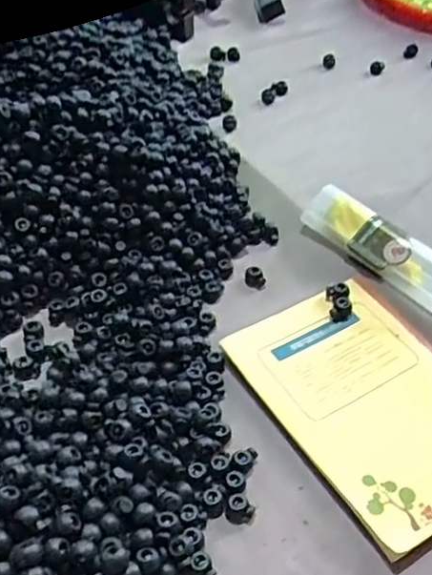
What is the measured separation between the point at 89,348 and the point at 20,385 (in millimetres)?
57

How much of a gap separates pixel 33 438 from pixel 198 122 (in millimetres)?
386

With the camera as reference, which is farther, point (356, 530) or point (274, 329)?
point (274, 329)

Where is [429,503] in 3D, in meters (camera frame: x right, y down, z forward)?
(0.140, 0.141, 0.401)

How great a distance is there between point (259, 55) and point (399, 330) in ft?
1.546

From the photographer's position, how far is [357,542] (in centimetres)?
39.5

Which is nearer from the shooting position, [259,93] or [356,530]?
[356,530]

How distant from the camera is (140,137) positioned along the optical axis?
598 millimetres

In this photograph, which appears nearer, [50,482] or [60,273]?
[50,482]

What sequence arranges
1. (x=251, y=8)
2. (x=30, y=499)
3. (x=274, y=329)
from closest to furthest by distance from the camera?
(x=30, y=499), (x=274, y=329), (x=251, y=8)

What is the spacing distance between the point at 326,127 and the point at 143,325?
36.5 cm

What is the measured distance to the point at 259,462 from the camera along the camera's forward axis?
17.12 inches

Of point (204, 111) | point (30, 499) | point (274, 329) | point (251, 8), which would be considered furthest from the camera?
point (251, 8)

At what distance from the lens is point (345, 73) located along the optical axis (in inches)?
32.37

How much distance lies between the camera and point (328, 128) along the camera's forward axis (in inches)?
28.93

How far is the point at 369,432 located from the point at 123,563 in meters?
0.193

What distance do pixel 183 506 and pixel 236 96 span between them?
0.508 m

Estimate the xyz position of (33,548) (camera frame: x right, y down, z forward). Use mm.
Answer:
(-103, 147, 355)

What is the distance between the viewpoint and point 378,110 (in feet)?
2.511

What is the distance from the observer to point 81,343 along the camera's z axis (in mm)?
505

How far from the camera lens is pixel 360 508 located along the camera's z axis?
0.399m

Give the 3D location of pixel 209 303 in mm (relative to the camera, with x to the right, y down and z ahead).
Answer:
(-5, 15, 547)

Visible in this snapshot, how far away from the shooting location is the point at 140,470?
40.5 cm
